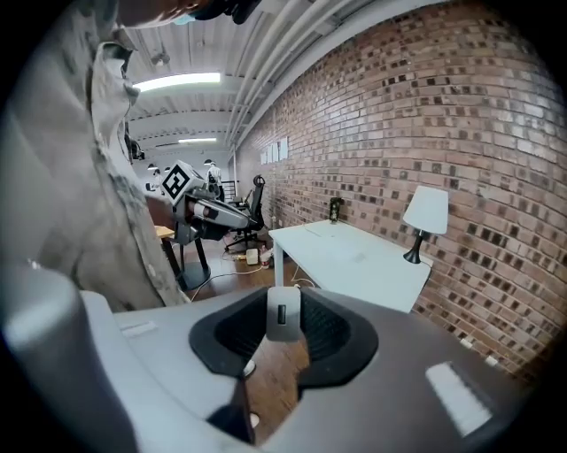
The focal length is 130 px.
Question: What depth would a depth sensor at the camera report for the charger seen at (283,312)?
Answer: Around 3.8 inches

Question: Could you work out the distance between the point at (367,186) and the charger seen at (283,312)?
Answer: Around 37.2 inches

Question: Need the closer of the point at (292,237) and the point at (282,210) to the camera.
Answer: The point at (292,237)

Question: Of the point at (182,228) and the point at (187,119), which sits deeper in the scene?
Answer: The point at (187,119)

